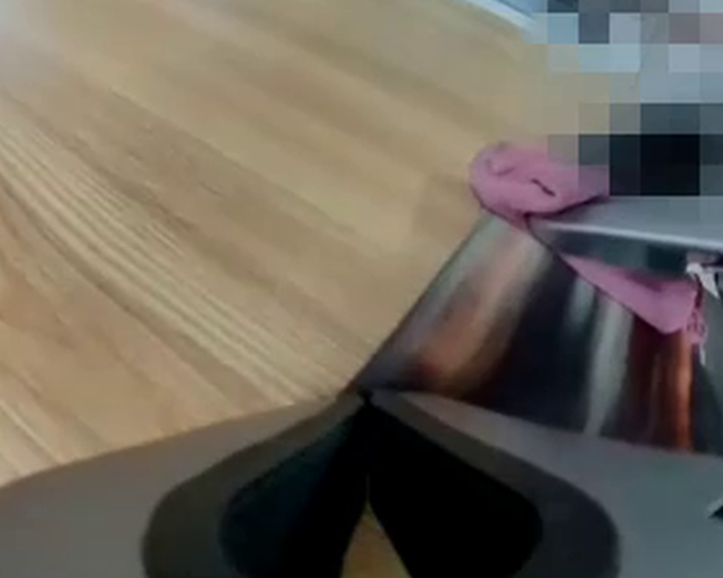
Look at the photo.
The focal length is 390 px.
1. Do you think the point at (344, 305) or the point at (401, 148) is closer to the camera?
The point at (344, 305).
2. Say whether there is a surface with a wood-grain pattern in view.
Yes, there is a light wood-grain surface in view.
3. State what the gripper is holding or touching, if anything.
The gripper doesn't appear to be holding anything, though its fingertips are close to or possibly touching the shiny metallic object.
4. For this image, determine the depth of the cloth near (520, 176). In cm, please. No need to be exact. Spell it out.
Seventeen centimetres.
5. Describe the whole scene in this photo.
A light wood-grain surface fills the upper left, and a shiny metallic object with a pink cloth draped over its edge is on the right. The dark and grey fingers of a gripper come in from the bottom, and the upper-right corner is pixelated.
